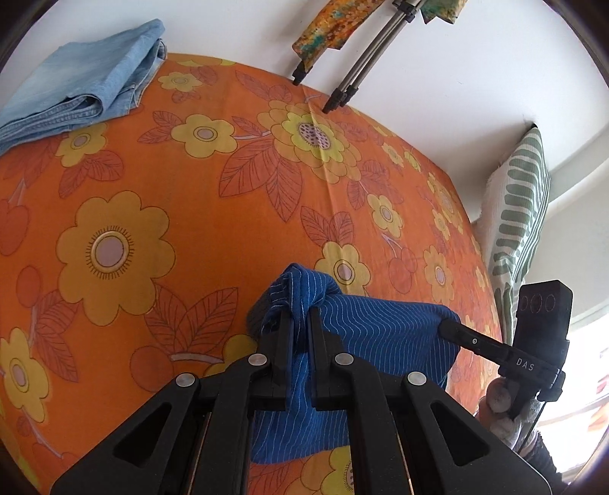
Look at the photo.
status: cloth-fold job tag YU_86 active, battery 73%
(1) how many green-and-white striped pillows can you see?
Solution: I can see one, over on the right.
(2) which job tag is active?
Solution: YU_86
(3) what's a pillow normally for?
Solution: resting your head on
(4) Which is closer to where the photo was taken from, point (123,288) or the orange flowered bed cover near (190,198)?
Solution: point (123,288)
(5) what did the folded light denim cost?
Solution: Can't tell the price of the denim from a photo.
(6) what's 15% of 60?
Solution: 15% of 60 is 9.
